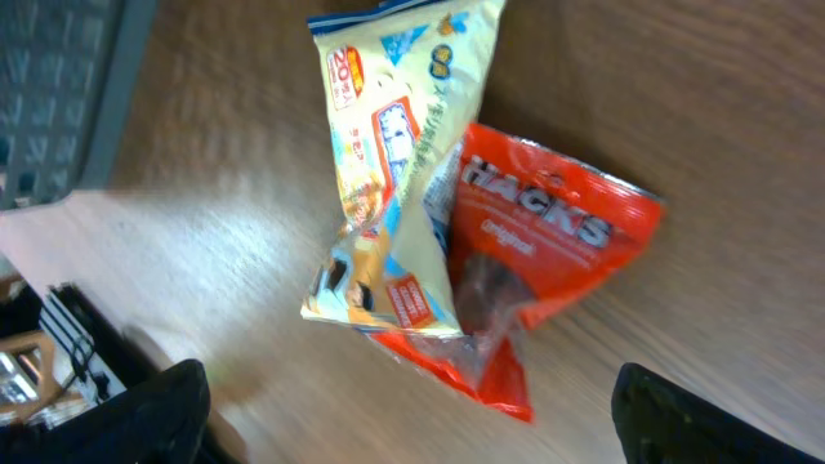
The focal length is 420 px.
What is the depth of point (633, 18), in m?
0.223
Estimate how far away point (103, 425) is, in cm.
6.4
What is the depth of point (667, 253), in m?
0.229
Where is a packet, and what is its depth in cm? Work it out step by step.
Pixel: (554, 223)
Edge pixels: (463, 393), (571, 158)
Size in pixels = √((571 − 463)² + (393 − 158)²) = 259 px
Real size ≈ 14.2 cm
Depth = focal length × real size / size in pixels = 420 × 14.2 / 259 = 23.0 cm
